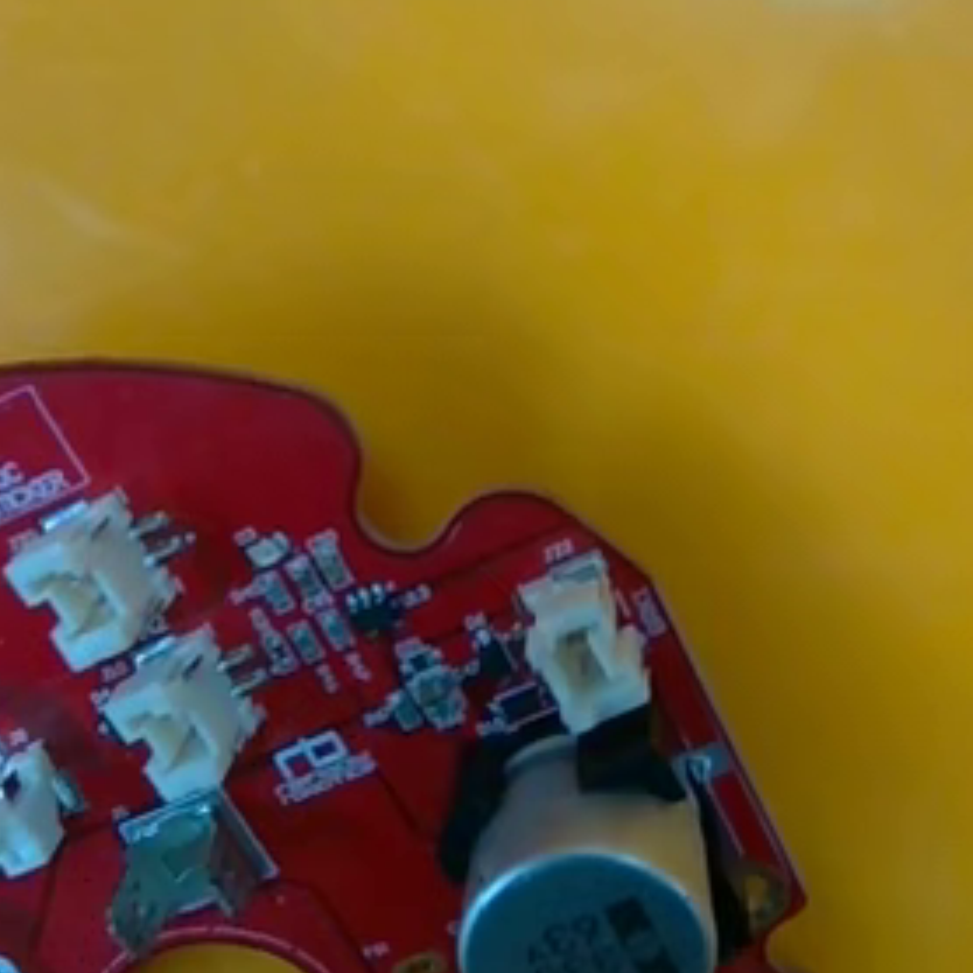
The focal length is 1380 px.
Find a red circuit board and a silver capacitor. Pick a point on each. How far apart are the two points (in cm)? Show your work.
Red circuit board: pixel (257, 516), depth ≈ 9.0 cm
Silver capacitor: pixel (565, 922), depth ≈ 8.3 cm
Difference in the image plane ≈ 3.2 cm
Depth difference = 9.0 − 8.3 = 0.7 cm
Distance = √(difference in the image plane² + depth difference²) = √(3.2² + 0.7²) = 3.3 cm
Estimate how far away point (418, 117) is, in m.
0.095
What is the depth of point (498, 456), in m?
0.101
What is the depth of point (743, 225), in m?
0.096
